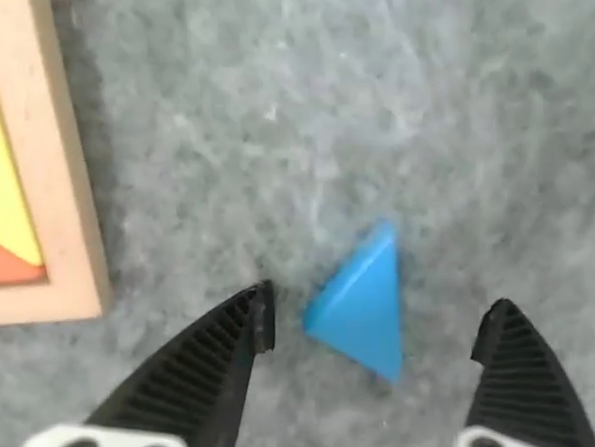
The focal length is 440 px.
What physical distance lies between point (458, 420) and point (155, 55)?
0.14 metres

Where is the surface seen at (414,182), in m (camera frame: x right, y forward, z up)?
(0.029, 0.110, 0.010)

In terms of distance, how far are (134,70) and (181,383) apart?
65mm

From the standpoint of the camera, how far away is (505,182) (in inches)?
4.44

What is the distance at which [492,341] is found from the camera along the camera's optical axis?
0.10m

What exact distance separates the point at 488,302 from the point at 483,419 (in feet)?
0.17

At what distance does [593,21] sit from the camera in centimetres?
10.0

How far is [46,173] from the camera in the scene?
0.09 metres

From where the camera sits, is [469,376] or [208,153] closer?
[208,153]

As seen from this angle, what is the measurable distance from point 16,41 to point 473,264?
117 mm

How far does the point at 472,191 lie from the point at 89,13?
0.10 meters

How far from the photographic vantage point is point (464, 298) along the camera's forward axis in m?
0.12

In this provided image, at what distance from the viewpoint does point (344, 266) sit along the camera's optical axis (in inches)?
4.60

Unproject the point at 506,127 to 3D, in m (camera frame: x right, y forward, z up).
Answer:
(0.051, 0.107, 0.023)

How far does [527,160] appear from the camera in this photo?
111mm

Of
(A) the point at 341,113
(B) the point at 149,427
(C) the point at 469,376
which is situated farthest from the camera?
(C) the point at 469,376

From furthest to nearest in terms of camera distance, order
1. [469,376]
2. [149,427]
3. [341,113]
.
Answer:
[469,376], [341,113], [149,427]

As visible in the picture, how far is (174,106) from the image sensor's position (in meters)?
0.10

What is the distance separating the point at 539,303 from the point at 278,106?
0.309 feet

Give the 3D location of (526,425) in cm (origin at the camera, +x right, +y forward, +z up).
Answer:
(4.1, 7.9, -3.6)

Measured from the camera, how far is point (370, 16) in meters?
0.10

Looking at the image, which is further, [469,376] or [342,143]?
[469,376]

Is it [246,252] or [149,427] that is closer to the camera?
[149,427]
